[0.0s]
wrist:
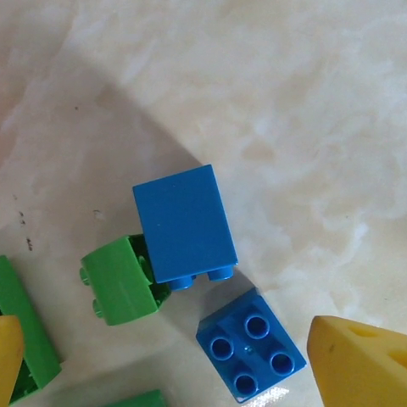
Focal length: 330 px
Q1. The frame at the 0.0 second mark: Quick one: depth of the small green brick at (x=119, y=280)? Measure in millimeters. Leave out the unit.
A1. 130

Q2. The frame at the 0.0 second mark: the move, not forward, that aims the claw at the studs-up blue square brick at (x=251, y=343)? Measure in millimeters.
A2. right: 33 / down: 31

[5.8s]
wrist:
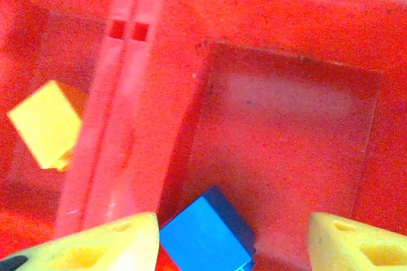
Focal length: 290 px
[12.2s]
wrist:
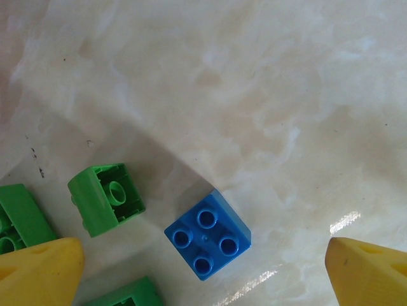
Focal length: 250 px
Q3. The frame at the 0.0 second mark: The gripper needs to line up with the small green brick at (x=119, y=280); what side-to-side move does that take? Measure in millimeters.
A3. left: 17

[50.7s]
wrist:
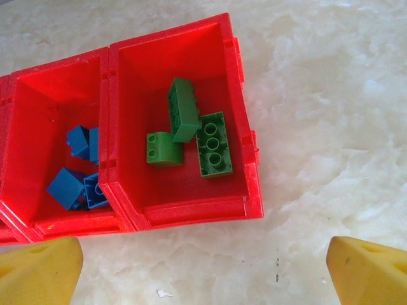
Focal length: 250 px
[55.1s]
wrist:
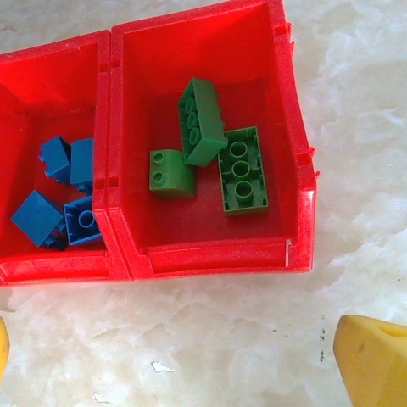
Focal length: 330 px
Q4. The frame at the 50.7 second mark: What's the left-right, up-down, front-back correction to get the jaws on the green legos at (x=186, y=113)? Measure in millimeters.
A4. left: 17 / up: 2 / forward: 172

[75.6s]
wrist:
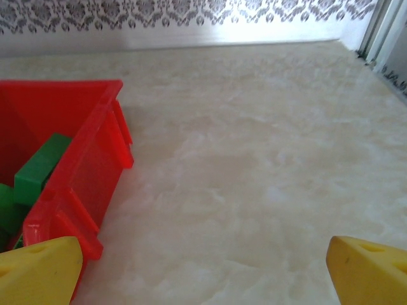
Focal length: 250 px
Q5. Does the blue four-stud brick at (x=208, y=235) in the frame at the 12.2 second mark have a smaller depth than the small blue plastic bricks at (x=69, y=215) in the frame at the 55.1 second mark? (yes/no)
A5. Yes

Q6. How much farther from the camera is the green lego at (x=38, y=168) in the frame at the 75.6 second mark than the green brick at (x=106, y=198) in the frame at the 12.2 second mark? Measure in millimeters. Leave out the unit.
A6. 76

